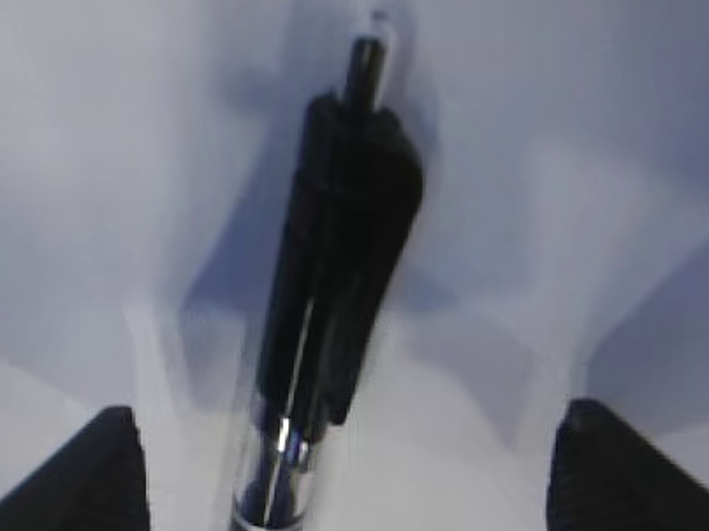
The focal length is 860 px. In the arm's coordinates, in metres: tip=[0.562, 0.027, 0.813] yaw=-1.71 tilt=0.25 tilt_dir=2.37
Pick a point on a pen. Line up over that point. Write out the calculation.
Pen: pixel (321, 336)
Spot straight below the gripper: (343, 416)
Offset right in the image: about -0.002 m
Offset up in the image: about 0.016 m
Image right, in the arm's axes = (cos(yaw), sin(yaw)) = (cos(-1.71), sin(-1.71)) = (-0.139, -0.990)
Image up, in the arm's axes = (-sin(yaw), cos(yaw)) = (0.990, -0.139)
Move = offset right * image right + offset up * image up = -0.002 * (-0.139, -0.990) + 0.016 * (0.990, -0.139) = (0.016, 0.000) m
Goal = tip + move = (0.562, 0.027) + (0.016, 0.000) = (0.578, 0.027) m
Distance to move = sqrt(0.016^2 + 0.000^2) = 0.016 m
Already lined up (within 0.02 m)? 0.016 < 0.02, so yes
